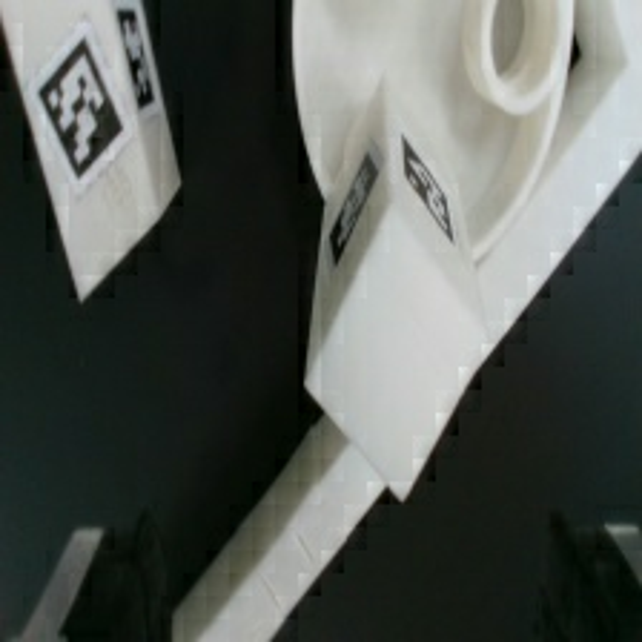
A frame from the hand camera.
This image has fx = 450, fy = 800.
Of the two, point [7, 471] and point [342, 90], the farther is point [7, 471].
From where the picture was taken, point [216, 591] is about 218 mm away.
Between point [202, 239] and point [328, 267], the more distant from the lens is point [202, 239].
Judging by eye, point [511, 139] is 191 mm from the camera.
Measured point to point, point [216, 591] and point [202, 239] are 95 mm apart.
